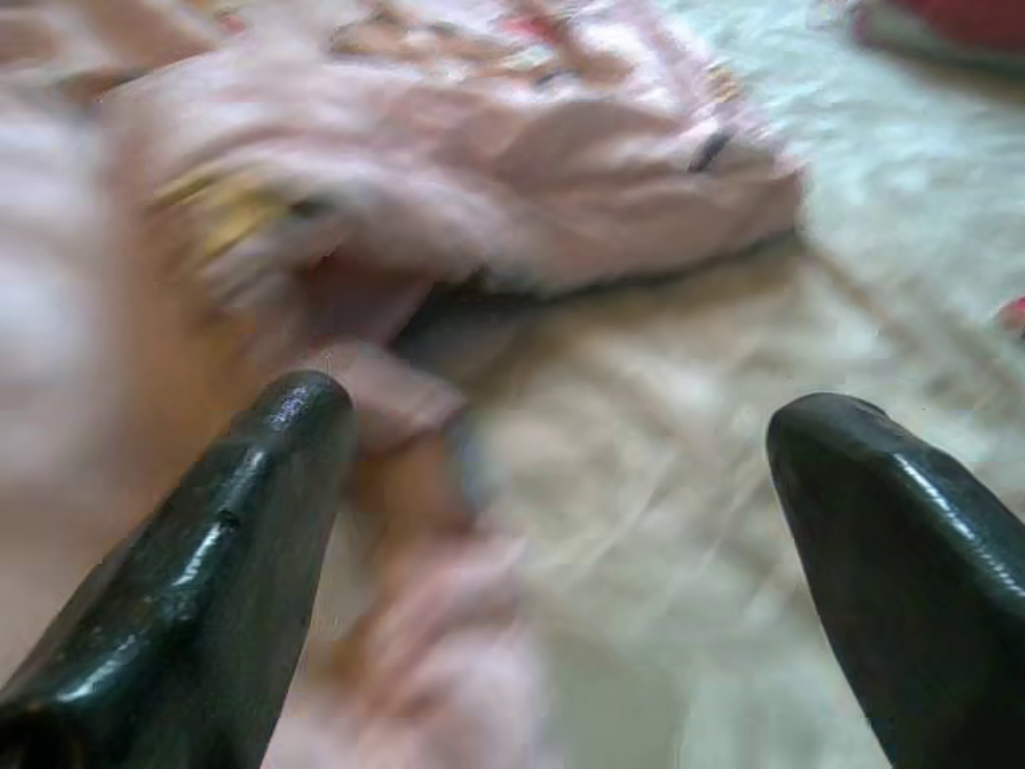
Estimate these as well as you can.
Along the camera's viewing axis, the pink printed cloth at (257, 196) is 16.7cm out.
